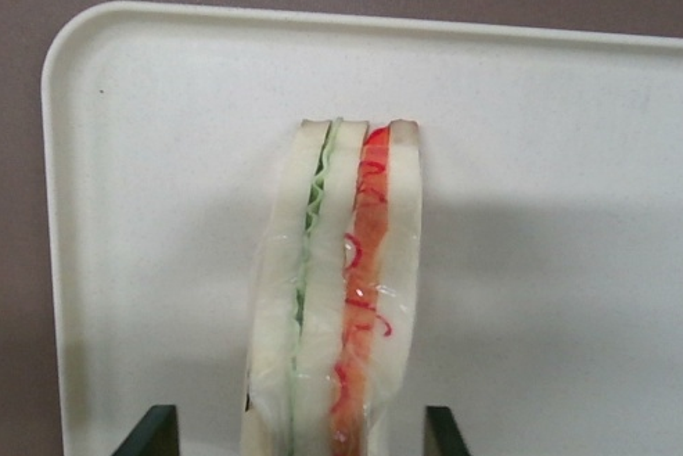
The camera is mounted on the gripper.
pointing at the sandwich seen at (340, 343): required horizontal and vertical move
In millimeters, please.
right by 11 / up by 28
I'd like the distance from the camera to the sandwich seen at (340, 343). In millimeters, please.
152
